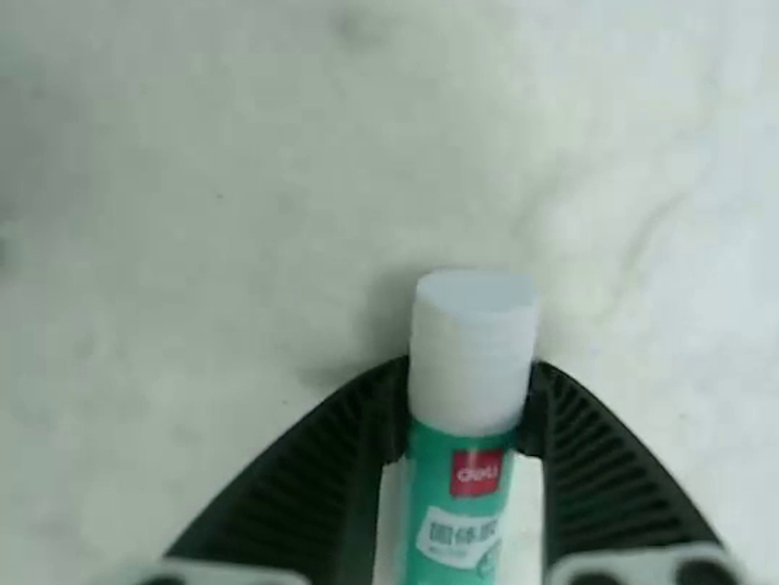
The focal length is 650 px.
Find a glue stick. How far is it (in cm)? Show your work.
Pixel: (468, 372)
Edges: (409, 449), (512, 456)
Size in pixels = √((512 − 409)² + (456 − 449)²) = 103 px
Physical size ≈ 1.9 cm
Distance = focal length × physical size ÷ size in pixels = 650 × 1.9 ÷ 103 = 12.0 cm
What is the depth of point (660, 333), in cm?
13.3
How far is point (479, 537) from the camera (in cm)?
12.1
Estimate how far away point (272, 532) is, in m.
0.088
